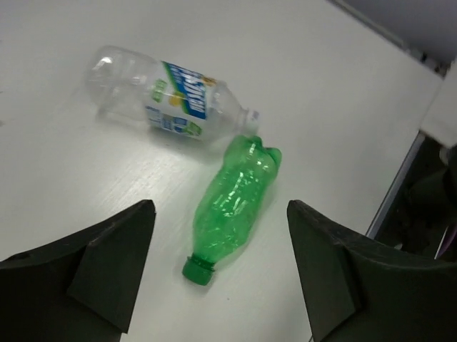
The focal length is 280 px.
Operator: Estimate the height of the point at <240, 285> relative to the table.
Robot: 0.0 cm
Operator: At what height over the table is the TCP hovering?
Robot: 17.0 cm
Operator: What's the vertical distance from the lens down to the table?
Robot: 31.5 cm
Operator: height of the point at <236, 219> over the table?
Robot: 3.9 cm
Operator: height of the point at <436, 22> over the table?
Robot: 2.7 cm
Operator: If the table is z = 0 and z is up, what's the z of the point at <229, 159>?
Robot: 4.7 cm
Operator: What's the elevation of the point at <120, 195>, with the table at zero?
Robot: 0.0 cm
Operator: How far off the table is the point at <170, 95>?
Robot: 6.3 cm
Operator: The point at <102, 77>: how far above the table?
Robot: 5.4 cm
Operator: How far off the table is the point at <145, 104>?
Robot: 5.1 cm
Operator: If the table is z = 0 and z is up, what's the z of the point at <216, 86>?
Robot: 6.4 cm
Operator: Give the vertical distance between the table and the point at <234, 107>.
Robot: 5.0 cm
